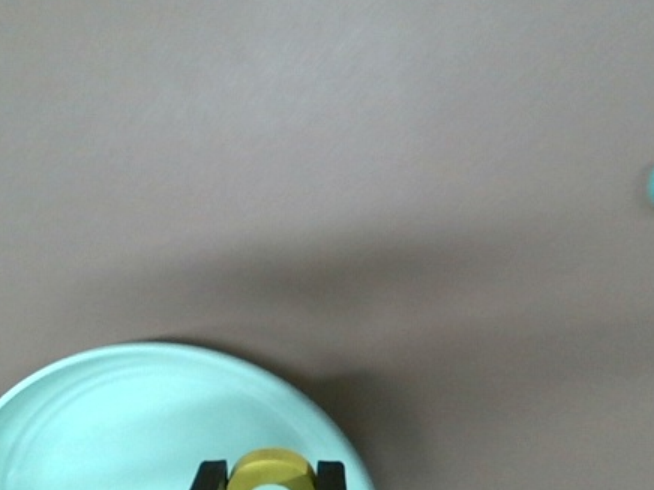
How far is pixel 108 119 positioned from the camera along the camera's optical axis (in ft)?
0.828

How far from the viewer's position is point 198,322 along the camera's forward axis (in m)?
0.264

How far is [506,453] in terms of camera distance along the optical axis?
0.271 m

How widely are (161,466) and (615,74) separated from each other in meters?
0.266

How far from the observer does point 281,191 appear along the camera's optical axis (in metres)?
0.256

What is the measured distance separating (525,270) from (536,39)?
97 mm

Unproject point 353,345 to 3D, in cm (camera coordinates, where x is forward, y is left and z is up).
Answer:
(26.5, -1.2, -4.6)

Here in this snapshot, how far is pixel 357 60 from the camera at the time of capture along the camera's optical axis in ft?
0.818

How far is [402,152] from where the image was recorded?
25.4 centimetres

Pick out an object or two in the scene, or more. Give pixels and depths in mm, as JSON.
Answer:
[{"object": "green plate", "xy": [48, 448], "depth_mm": 264}]

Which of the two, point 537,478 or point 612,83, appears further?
point 537,478

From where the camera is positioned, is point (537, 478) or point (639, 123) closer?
point (639, 123)

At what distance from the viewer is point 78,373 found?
10.00 inches

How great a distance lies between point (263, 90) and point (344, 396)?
142 millimetres

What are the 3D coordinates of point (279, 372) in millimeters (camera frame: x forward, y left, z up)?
(266, 22, -59)

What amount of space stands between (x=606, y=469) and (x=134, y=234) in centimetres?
24.6

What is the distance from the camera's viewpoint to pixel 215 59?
249 millimetres

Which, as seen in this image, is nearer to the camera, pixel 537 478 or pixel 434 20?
pixel 434 20
